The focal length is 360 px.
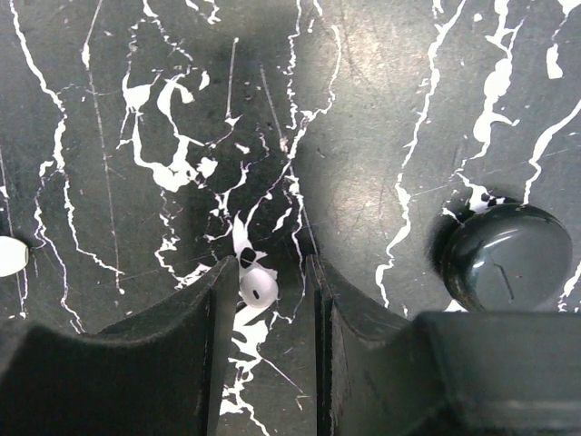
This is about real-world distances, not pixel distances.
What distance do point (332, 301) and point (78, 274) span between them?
11.9 cm

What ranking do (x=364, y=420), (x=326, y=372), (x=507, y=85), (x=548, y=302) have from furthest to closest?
1. (x=548, y=302)
2. (x=507, y=85)
3. (x=326, y=372)
4. (x=364, y=420)

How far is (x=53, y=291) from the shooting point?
15.5 centimetres

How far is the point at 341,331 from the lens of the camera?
0.071 m

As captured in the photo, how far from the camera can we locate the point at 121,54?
11.9 cm

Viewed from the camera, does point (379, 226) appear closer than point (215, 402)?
No

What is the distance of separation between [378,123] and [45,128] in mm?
120

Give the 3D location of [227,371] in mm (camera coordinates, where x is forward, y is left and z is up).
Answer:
(177, 32, -75)

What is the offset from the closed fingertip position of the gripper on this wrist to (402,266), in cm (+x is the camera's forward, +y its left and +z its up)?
(0.7, -5.7, -0.3)

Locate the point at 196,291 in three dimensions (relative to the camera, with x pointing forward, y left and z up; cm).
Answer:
(9.9, 2.6, -1.9)

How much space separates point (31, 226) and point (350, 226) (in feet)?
0.425

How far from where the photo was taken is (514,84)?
127mm

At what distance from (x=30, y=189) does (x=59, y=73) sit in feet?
0.153

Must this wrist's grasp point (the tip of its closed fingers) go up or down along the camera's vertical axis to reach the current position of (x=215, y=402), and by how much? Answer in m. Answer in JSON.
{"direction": "down", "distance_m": 0.034}

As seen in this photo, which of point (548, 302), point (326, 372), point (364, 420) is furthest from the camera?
point (548, 302)

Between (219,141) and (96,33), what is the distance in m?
0.052

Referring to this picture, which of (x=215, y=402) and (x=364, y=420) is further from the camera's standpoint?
(x=215, y=402)

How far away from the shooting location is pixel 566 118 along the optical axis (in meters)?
0.133

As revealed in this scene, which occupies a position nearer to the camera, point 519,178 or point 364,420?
point 364,420

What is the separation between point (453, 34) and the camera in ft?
0.393

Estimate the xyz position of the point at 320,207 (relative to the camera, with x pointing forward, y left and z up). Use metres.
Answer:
(0.144, -0.012, 0.006)

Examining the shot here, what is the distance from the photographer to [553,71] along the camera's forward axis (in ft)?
0.412

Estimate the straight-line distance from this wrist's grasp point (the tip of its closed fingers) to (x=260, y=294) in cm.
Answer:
1.9

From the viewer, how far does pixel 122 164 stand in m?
0.134

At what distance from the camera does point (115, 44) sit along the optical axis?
0.385 ft

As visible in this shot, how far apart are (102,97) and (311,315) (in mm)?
122

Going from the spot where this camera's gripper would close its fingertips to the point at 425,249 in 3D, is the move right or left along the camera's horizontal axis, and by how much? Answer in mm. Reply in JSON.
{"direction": "right", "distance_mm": 66}
